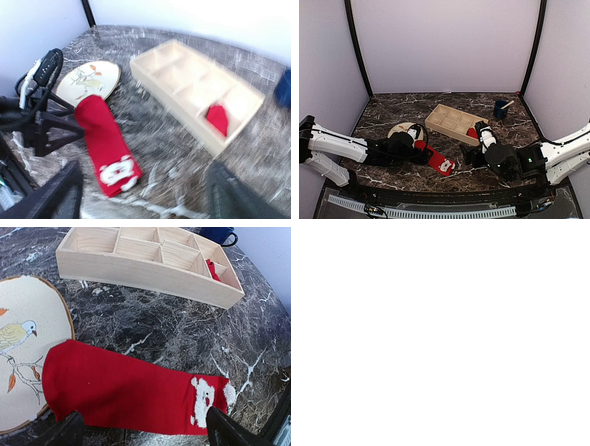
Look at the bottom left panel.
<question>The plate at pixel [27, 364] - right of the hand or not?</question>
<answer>no</answer>
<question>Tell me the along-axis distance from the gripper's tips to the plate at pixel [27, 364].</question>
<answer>The axial distance from the jaws to the plate at pixel [27, 364] is 0.055 meters.</answer>
